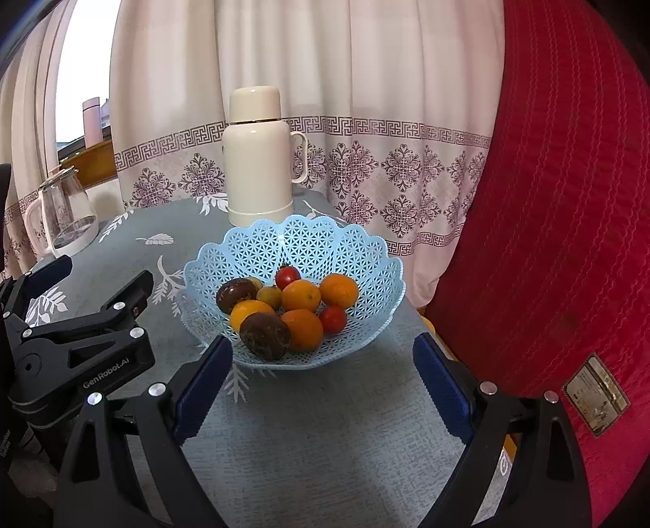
If the photo were a map with north at the top, would the dark rough fruit @ (265, 334) be south of the cream thermos flask?
=> yes
If a horizontal line sweeps down the photo from its top edge, which would it touch first, the cream thermos flask or the dark rough fruit @ (265, 334)?
=> the cream thermos flask
